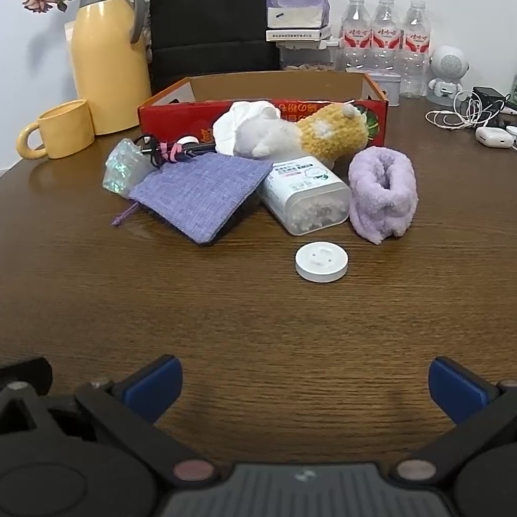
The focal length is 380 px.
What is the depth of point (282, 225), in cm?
34.1
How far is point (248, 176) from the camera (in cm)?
32.8
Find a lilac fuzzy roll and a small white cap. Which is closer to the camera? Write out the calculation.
Lilac fuzzy roll: at (380, 174), depth ≈ 31.9 cm
Small white cap: at (320, 261), depth ≈ 28.8 cm
Depths: 28.8 < 31.9
Answer: small white cap
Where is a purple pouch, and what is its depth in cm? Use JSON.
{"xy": [196, 192], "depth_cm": 32.6}
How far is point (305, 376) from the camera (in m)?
0.22
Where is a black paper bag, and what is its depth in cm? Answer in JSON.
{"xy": [207, 1], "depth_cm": 57.4}
